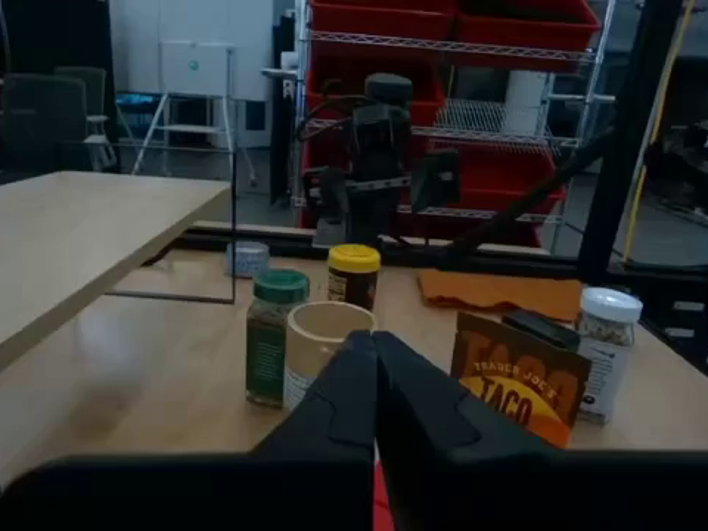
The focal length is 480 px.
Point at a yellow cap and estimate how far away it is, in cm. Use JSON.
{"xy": [353, 258], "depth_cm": 39.3}
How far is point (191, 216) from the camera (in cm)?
40.4
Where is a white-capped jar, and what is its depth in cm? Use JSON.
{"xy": [612, 309], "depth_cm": 37.9}
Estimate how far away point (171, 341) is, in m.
0.50
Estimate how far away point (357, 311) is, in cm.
32.4
